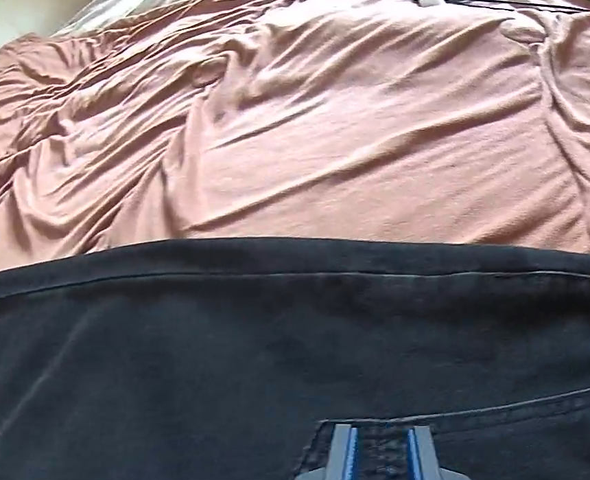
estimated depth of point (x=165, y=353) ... 240 millimeters
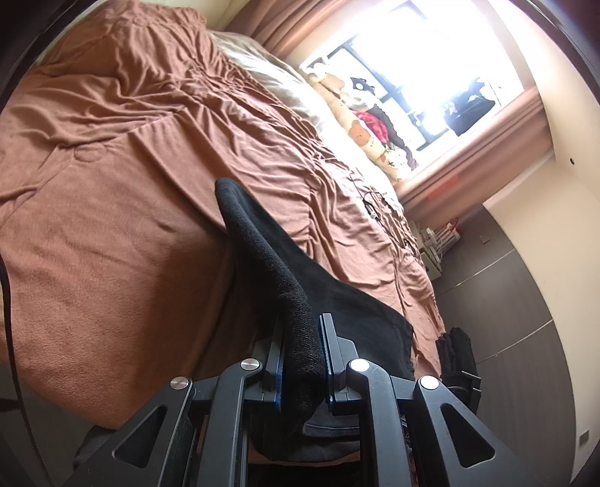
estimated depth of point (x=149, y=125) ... 293 millimeters
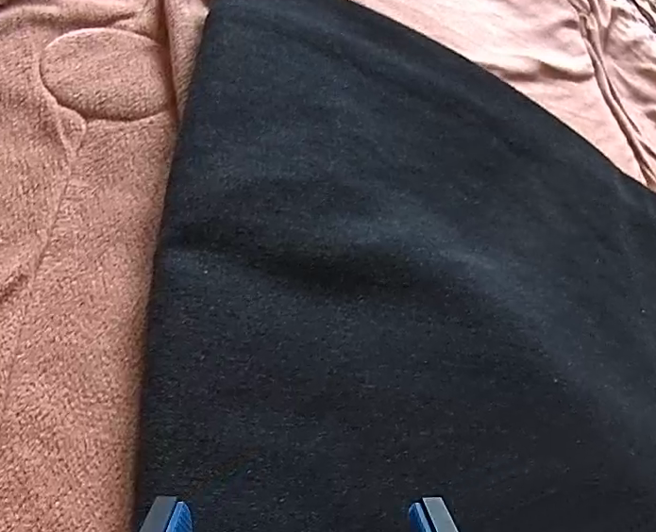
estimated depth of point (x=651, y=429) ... 211 millimeters
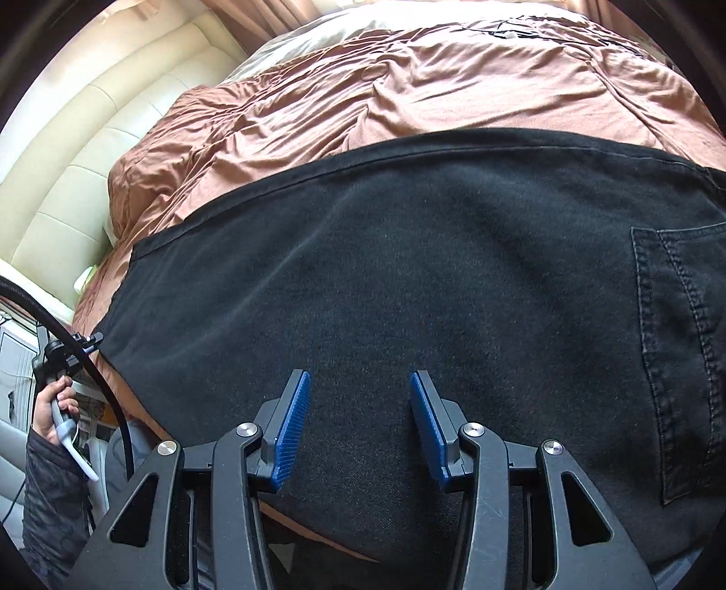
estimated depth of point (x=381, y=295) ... 159 millimeters
